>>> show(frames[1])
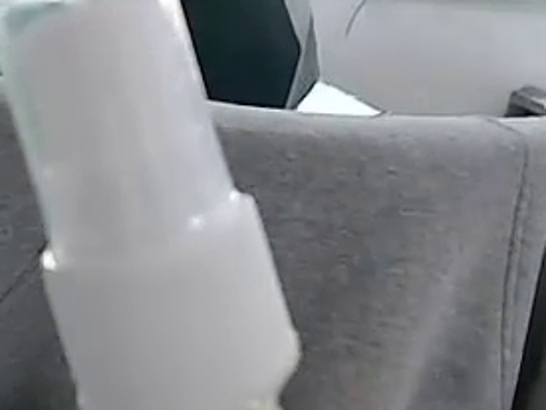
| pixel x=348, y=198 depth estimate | 48.3 cm |
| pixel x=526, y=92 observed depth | 259.2 cm |
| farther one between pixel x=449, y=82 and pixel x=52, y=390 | pixel x=449, y=82 |
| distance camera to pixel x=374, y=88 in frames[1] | 255.9 cm |
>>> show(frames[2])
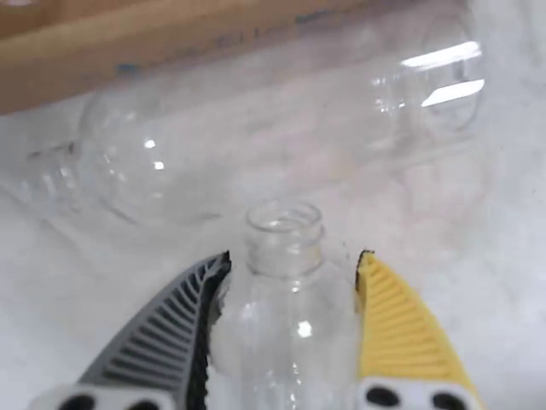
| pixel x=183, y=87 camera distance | 13.0 cm |
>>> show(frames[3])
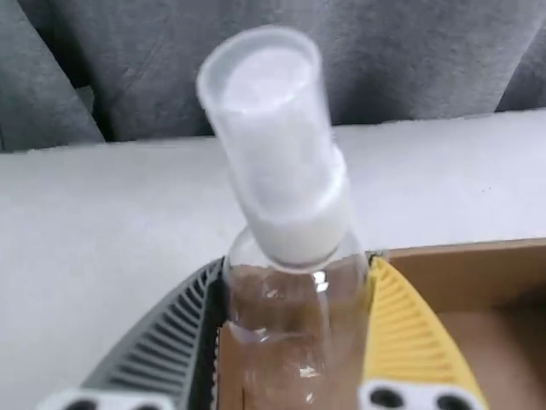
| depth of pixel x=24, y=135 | 33.7 cm |
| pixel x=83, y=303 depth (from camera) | 24.3 cm |
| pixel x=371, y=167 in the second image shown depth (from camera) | 13.8 cm |
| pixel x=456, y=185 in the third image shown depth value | 27.6 cm |
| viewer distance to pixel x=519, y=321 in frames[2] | 14.9 cm |
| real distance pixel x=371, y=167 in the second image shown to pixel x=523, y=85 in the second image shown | 6.0 cm |
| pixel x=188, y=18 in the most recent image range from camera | 29.5 cm |
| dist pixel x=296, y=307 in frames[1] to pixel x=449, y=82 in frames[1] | 219.4 cm |
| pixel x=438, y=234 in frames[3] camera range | 24.6 cm |
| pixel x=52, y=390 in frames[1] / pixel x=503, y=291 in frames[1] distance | 25.9 cm |
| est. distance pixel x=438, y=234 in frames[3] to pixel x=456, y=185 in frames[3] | 5.1 cm |
